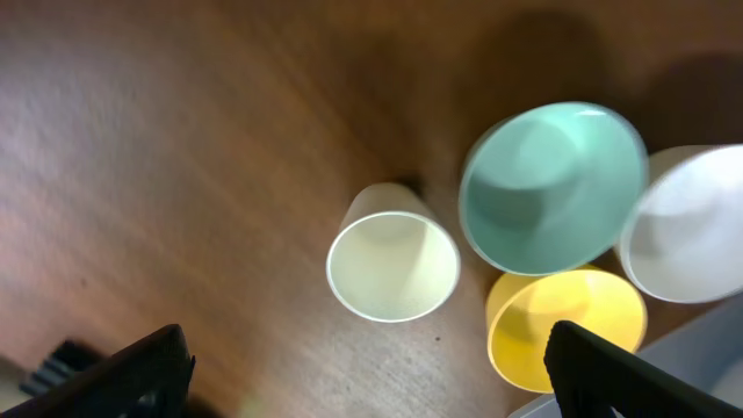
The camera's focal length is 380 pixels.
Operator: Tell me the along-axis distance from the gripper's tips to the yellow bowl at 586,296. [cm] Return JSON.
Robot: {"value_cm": 19.5}
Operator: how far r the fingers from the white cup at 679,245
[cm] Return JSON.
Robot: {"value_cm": 33.8}
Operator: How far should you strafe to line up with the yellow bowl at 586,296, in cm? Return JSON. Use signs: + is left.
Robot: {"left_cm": -19.0}
